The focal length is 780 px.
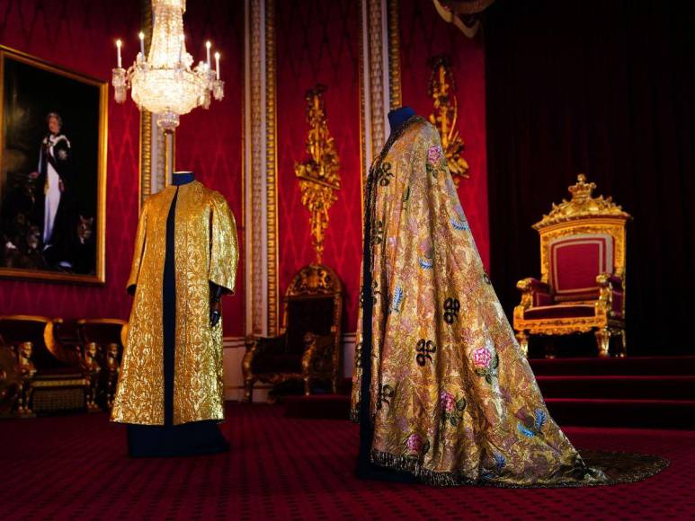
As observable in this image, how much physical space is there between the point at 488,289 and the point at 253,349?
4918 millimetres

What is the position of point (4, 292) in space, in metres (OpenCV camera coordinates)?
(-2.82, 0.26, 6.44)

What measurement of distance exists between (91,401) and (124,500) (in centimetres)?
427

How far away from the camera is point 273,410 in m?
6.59

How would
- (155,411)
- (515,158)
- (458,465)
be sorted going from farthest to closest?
1. (515,158)
2. (155,411)
3. (458,465)

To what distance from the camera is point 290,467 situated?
310cm

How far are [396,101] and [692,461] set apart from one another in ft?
16.5

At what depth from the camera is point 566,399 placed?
4.80 metres

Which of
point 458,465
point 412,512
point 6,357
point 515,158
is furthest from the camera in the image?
point 515,158

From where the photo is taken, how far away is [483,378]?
257 centimetres

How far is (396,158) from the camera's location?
9.34 feet

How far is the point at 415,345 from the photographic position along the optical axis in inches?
105

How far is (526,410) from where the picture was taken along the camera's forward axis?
8.46 ft

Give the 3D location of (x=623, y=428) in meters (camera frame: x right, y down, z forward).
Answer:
(1.56, 0.95, 4.43)

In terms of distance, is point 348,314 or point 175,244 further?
point 348,314

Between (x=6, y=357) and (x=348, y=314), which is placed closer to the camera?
(x=6, y=357)

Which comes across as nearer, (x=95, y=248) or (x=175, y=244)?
(x=175, y=244)

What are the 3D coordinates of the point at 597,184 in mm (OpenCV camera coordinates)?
(2111, -642, 6621)

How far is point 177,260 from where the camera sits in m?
3.77

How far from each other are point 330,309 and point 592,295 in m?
2.45

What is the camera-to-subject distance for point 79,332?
662 centimetres

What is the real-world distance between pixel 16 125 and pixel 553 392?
4863 millimetres

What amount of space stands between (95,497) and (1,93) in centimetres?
505
